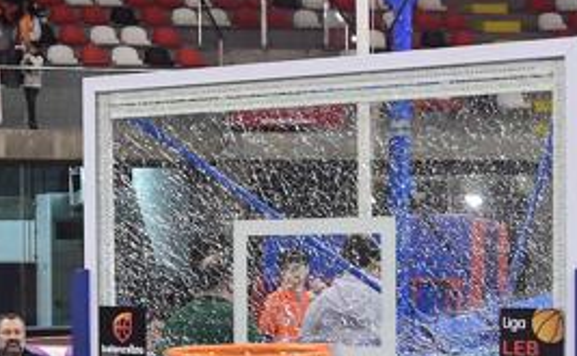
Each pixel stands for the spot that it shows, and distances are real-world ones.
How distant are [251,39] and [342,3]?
3103 mm

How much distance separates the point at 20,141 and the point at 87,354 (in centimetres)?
985

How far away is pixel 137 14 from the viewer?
2053 centimetres

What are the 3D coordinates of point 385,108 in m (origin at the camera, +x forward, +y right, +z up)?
(5.41, 0.34, 0.24)

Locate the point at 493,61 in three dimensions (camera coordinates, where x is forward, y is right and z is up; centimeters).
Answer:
(513, 68, 39)

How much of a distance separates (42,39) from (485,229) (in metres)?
13.1

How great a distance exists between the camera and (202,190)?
5846 mm

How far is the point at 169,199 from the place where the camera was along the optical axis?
19.4 ft

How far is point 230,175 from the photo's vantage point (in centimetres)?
581

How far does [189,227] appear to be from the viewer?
5922mm

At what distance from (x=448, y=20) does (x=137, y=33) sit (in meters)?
4.73

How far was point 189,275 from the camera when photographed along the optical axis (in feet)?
19.5

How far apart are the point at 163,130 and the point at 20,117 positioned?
32.5 feet

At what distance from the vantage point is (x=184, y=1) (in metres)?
20.6

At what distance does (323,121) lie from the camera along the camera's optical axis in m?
5.58

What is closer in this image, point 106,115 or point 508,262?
point 508,262

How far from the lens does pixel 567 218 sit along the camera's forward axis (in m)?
4.95

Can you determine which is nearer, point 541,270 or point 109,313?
point 541,270

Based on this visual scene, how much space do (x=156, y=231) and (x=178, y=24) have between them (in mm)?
13741

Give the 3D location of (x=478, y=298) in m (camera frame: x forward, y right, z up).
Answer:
(5.20, 0.64, -0.41)
